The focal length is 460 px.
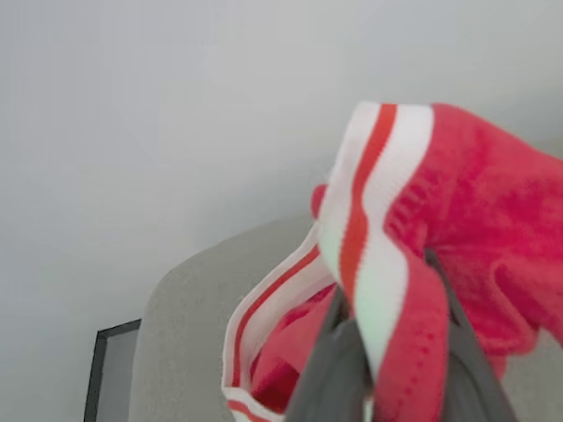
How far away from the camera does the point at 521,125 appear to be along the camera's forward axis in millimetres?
532

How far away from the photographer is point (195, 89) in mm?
501

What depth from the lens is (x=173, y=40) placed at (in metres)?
0.46

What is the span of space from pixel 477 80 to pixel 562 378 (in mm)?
324

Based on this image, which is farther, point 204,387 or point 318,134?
point 318,134

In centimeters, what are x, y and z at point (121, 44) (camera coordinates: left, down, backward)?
(14.3, -15.4, -45.8)

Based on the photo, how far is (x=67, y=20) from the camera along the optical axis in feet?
1.44

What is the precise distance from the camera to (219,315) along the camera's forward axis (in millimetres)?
465

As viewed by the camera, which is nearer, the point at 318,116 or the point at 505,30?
the point at 505,30

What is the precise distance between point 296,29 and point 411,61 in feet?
0.40

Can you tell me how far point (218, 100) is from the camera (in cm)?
51.2

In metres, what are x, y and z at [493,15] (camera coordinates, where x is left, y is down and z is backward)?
(-0.204, -0.194, -0.413)

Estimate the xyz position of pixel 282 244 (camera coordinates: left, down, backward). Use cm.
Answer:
(-0.3, 3.3, -47.7)

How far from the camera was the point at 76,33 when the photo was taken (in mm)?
448

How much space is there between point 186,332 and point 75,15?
29.8cm

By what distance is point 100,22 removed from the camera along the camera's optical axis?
17.38 inches

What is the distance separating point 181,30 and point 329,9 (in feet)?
0.45

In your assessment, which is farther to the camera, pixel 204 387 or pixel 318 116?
pixel 318 116

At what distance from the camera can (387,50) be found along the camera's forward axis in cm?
45.4

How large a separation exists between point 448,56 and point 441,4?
64 mm

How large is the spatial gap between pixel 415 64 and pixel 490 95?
0.355ft
